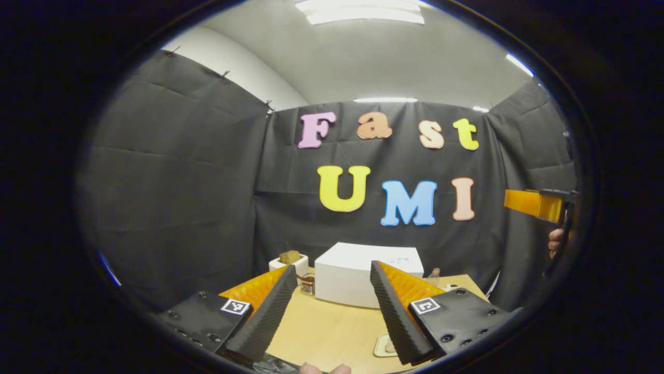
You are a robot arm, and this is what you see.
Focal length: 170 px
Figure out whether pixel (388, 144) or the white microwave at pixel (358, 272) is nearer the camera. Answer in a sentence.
Checking the white microwave at pixel (358, 272) against pixel (388, 144), the one with less depth is the white microwave at pixel (358, 272).
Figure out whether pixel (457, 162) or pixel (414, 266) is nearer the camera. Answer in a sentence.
Checking pixel (414, 266) against pixel (457, 162), the one with less depth is pixel (414, 266).
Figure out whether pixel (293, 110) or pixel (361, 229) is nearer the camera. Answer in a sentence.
Checking pixel (361, 229) against pixel (293, 110), the one with less depth is pixel (361, 229).
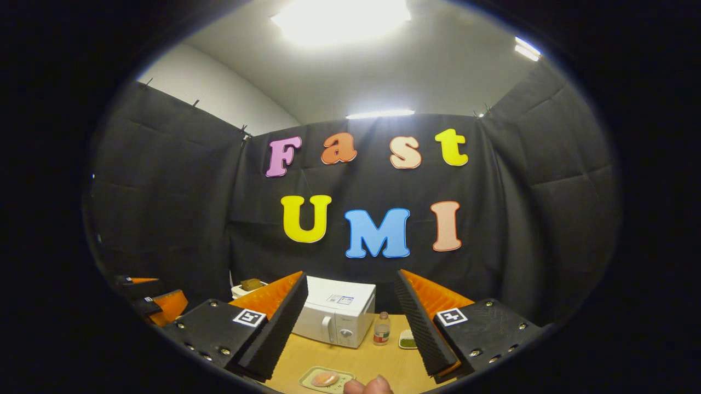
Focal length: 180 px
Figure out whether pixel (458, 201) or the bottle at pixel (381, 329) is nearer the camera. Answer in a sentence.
Checking the bottle at pixel (381, 329) against pixel (458, 201), the one with less depth is the bottle at pixel (381, 329).
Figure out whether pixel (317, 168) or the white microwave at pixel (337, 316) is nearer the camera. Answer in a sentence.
Checking the white microwave at pixel (337, 316) against pixel (317, 168), the one with less depth is the white microwave at pixel (337, 316).
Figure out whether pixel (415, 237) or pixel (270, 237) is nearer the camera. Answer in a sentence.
Checking pixel (270, 237) against pixel (415, 237), the one with less depth is pixel (415, 237).
